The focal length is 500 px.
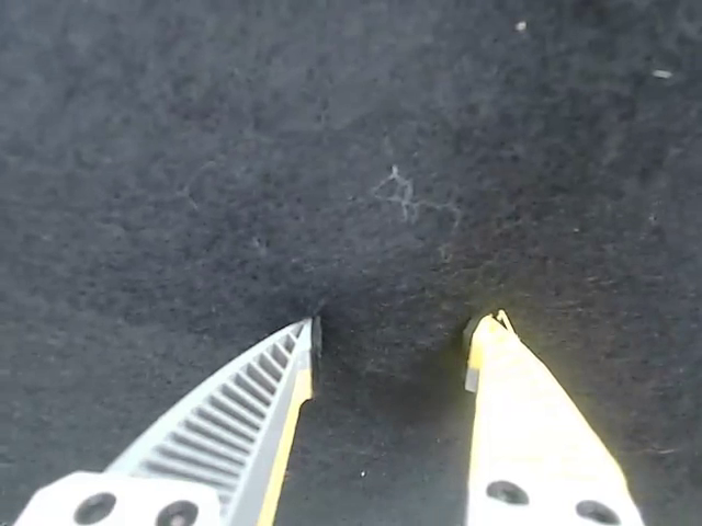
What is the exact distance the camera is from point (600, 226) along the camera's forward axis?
0.102 metres

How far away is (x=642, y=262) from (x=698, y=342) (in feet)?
0.104

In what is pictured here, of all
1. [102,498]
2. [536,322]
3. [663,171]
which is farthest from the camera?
[536,322]

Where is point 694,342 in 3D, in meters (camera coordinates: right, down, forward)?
(0.086, 0.021, 0.120)

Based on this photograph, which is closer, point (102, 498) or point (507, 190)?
point (102, 498)

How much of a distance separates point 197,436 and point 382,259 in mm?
49

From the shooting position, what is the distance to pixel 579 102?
3.44 inches

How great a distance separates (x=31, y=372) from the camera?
0.403 ft

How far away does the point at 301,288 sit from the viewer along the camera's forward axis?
0.107m

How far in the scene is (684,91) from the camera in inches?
3.40

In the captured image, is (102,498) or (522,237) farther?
(522,237)

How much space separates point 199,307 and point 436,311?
5.3 cm

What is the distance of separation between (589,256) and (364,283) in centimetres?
4.8

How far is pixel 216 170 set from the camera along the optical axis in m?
0.094

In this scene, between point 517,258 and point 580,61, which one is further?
point 517,258

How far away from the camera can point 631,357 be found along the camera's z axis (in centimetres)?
12.3

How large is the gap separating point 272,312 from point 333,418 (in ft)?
0.125

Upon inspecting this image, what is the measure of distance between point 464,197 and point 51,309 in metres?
0.093

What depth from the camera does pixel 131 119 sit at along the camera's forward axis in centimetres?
8.8

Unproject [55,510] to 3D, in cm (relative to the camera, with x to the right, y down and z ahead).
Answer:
(-3.8, 3.4, 6.7)

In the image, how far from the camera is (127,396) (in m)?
0.124

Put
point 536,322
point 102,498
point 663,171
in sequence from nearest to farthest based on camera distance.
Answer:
point 102,498 < point 663,171 < point 536,322

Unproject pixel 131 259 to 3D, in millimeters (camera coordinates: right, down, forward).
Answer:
(-43, 0, 104)
